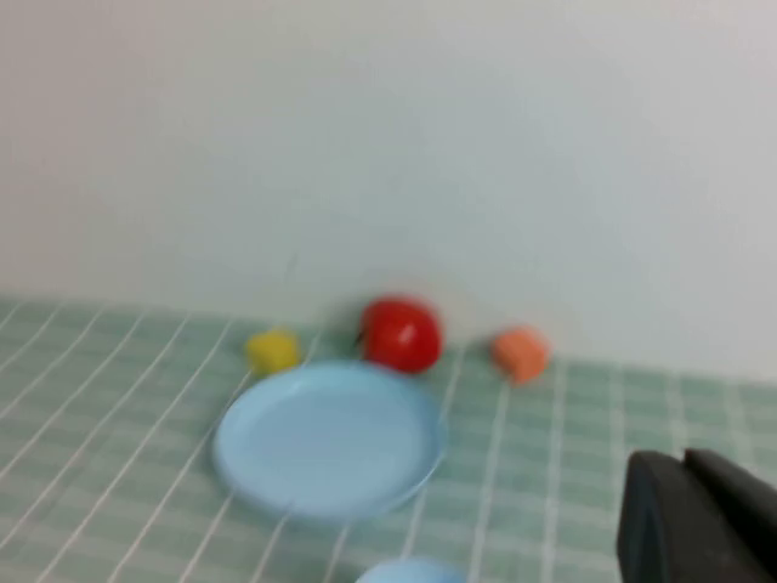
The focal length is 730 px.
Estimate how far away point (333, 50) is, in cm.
59.9
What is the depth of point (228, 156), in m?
0.68
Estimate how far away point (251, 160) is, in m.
0.67
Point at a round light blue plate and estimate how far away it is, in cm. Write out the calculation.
Location: (333, 440)
Edge pixels: (214, 441), (444, 441)
Span in the image = 444 - 214 = 230 px
Real span ≈ 19.1 cm
Depth = focal length * real span / span in the image = 730 * 19.1 / 230 = 60.6 cm
